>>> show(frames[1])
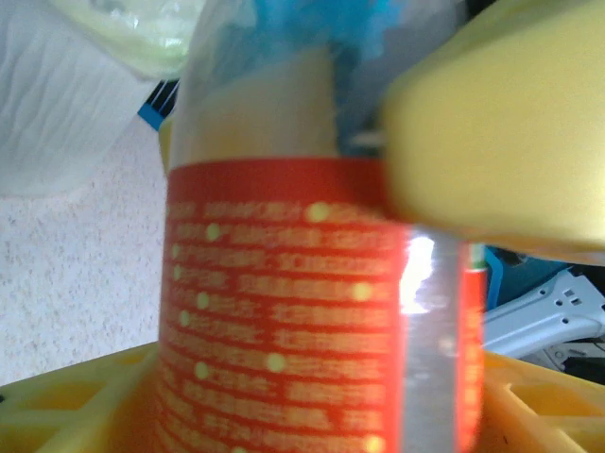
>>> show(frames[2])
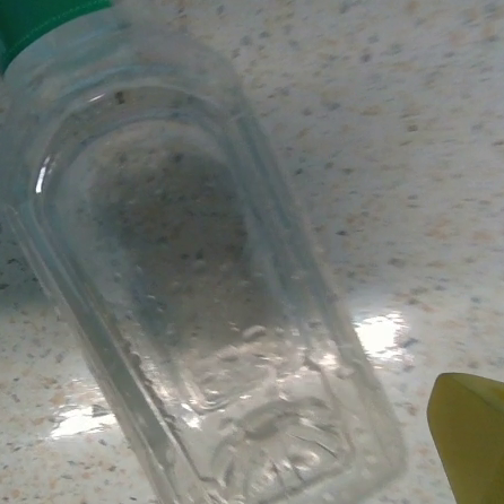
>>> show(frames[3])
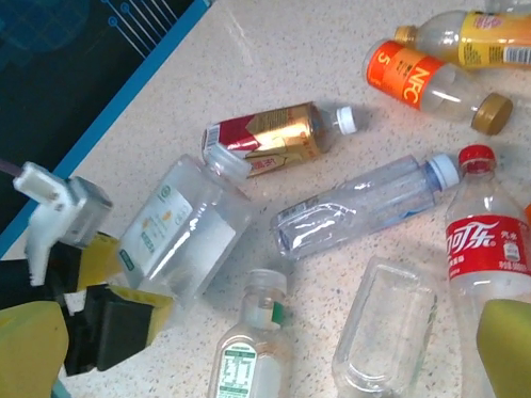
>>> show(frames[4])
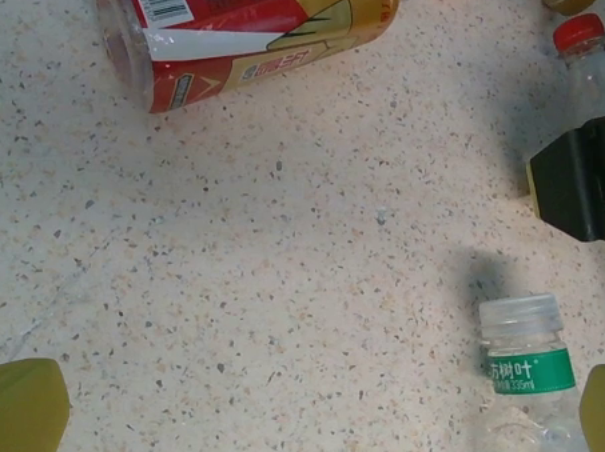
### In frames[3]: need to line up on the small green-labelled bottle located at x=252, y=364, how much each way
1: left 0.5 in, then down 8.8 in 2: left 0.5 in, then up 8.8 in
1

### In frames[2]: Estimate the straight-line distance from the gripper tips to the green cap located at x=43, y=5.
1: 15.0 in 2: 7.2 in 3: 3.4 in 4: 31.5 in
3

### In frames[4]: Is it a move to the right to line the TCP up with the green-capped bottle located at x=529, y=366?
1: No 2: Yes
2

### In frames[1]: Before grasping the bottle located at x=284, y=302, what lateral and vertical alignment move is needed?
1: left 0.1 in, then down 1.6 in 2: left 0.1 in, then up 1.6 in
2

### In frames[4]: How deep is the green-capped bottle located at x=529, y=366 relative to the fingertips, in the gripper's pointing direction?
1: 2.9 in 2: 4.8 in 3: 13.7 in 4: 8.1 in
2

